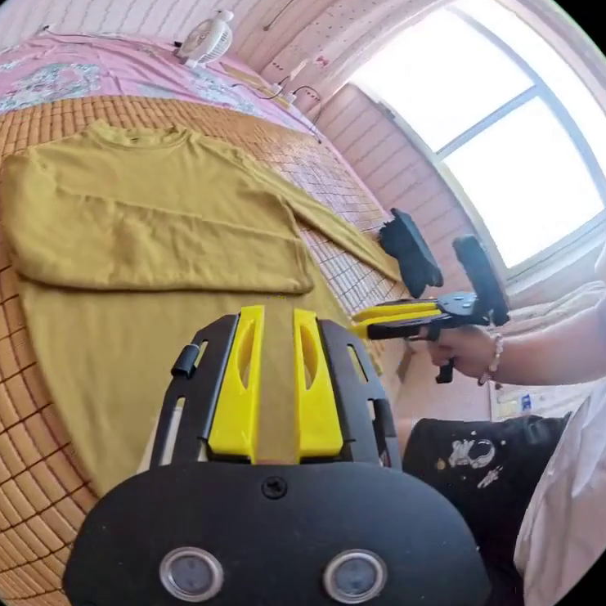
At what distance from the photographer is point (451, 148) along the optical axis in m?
1.24

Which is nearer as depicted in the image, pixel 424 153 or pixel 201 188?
pixel 201 188

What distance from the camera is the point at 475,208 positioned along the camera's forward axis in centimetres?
126.6

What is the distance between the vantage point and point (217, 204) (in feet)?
1.08

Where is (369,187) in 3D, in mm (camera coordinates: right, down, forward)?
(489, -827, 1517)

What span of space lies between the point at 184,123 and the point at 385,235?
697 mm

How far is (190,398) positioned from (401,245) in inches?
31.92

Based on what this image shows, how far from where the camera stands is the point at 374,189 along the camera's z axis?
1.50 m

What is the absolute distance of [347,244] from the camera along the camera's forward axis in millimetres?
548

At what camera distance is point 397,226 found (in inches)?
29.20

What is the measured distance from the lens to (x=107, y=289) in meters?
0.18

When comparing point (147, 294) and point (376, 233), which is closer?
point (147, 294)

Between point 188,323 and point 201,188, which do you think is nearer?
point 188,323

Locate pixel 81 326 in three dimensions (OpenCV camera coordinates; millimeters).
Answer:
(-201, 21, 147)

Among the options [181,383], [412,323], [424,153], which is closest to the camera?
[181,383]

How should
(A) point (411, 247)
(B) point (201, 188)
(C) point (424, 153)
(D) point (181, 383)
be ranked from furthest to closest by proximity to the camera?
(C) point (424, 153)
(A) point (411, 247)
(B) point (201, 188)
(D) point (181, 383)

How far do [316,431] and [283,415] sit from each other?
211mm

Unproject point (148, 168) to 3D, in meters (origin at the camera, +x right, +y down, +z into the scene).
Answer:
(-0.232, -0.209, 0.267)

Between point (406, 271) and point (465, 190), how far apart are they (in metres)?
1.19

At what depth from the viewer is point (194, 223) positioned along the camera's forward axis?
0.930ft

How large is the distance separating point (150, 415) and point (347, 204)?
2.579 ft

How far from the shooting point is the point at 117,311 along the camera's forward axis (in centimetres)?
17.7

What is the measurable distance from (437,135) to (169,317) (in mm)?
1984
